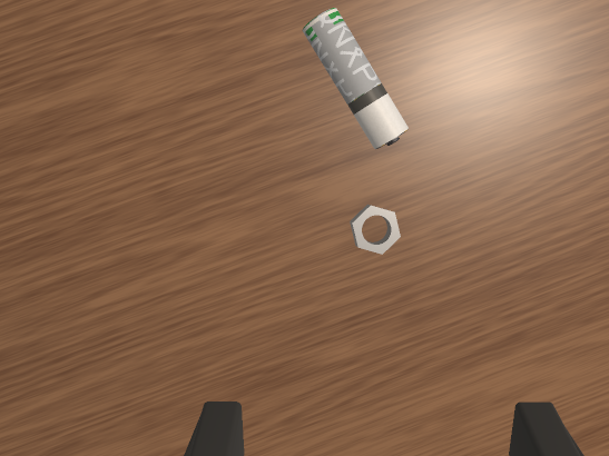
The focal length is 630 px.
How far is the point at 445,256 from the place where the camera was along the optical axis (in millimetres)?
240

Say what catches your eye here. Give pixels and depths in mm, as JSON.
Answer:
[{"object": "battery", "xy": [355, 78], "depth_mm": 218}, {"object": "nut", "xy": [386, 238], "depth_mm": 232}]

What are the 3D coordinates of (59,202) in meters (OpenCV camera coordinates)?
(-0.089, -0.009, 0.232)

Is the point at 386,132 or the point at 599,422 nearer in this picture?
the point at 386,132

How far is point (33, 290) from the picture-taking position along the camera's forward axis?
0.234m

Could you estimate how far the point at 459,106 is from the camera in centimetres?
23.5

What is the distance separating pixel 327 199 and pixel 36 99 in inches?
4.36

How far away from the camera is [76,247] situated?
23.3 centimetres

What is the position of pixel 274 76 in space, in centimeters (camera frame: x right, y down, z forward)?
(-1.1, -5.6, 23.1)

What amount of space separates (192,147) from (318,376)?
0.323 feet

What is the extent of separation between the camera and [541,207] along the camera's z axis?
0.240 metres

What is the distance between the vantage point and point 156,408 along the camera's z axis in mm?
240

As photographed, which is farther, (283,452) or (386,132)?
(283,452)

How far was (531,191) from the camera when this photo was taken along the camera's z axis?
0.239 meters

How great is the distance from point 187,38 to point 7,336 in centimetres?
12.7

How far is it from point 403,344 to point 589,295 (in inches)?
2.96

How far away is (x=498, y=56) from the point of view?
9.21 inches
